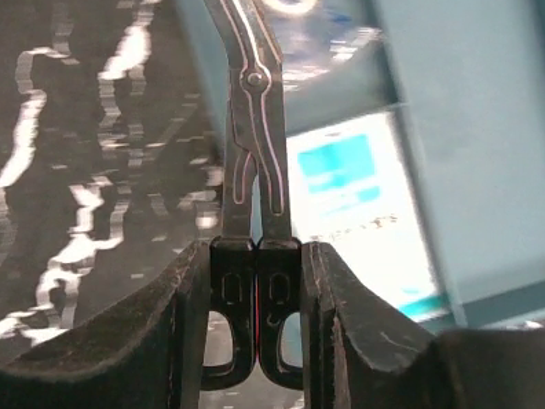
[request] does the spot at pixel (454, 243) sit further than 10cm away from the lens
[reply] yes
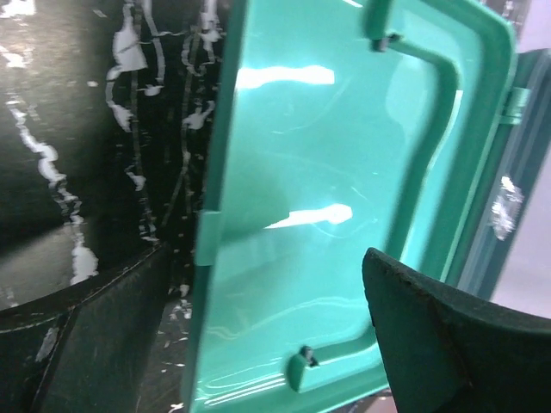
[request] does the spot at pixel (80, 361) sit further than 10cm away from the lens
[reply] no
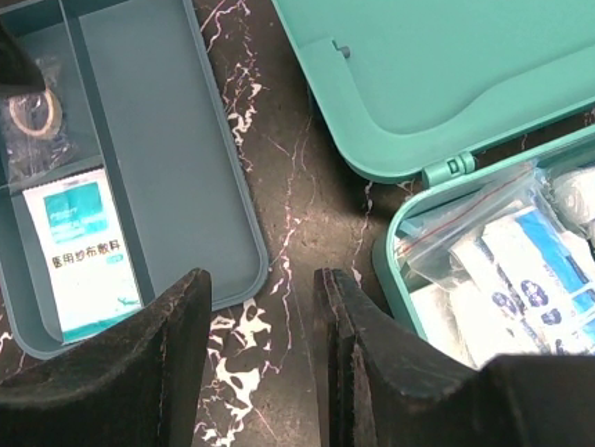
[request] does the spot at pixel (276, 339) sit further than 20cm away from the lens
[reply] yes
